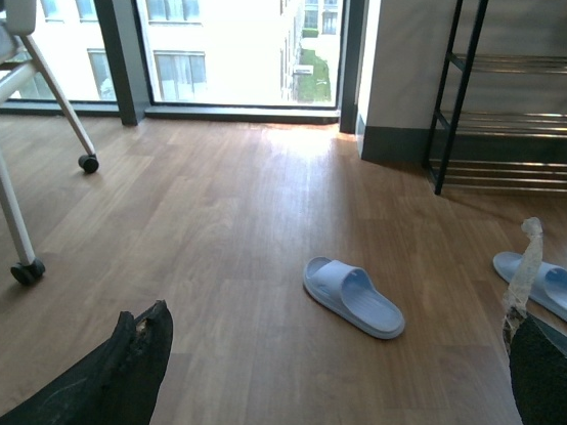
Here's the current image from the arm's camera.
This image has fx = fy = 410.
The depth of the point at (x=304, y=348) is 714mm.
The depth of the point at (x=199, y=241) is 992mm.
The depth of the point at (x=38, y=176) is 1305mm.
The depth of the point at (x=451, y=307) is 788mm.
